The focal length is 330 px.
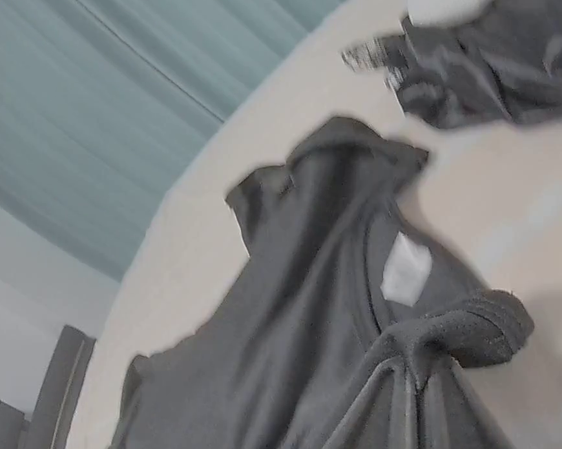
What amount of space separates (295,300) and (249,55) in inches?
56.71

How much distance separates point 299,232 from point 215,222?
1.054 feet

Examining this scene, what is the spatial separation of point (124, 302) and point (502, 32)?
3.364ft

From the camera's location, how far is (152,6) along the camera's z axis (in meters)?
1.311

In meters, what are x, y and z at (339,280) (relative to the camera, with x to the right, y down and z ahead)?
(0.033, 0.033, 0.196)

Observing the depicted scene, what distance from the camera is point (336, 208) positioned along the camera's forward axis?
0.216 meters

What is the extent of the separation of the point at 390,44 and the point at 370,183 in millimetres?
99

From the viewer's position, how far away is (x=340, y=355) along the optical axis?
16.8 centimetres

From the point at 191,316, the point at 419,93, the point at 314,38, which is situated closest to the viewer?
the point at 419,93

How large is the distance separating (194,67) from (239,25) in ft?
0.953

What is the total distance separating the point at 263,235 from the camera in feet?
0.912

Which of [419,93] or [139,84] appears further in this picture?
[139,84]

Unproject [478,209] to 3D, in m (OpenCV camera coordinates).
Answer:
(0.090, -0.006, 0.136)

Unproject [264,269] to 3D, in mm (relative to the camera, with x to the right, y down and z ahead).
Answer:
(-12, 32, 249)

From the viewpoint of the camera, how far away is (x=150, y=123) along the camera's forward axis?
169.8 centimetres

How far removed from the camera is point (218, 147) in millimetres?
1031

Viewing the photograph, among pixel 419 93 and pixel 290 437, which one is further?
pixel 419 93

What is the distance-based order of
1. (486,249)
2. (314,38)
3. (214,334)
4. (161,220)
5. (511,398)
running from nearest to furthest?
(511,398), (486,249), (214,334), (314,38), (161,220)

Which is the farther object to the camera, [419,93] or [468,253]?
[419,93]

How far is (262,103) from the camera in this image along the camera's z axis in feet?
2.723

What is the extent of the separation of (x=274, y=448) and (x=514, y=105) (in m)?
0.224

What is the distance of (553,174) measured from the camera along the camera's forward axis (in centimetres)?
10.8

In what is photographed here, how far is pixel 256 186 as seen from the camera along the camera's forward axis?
11.14 inches
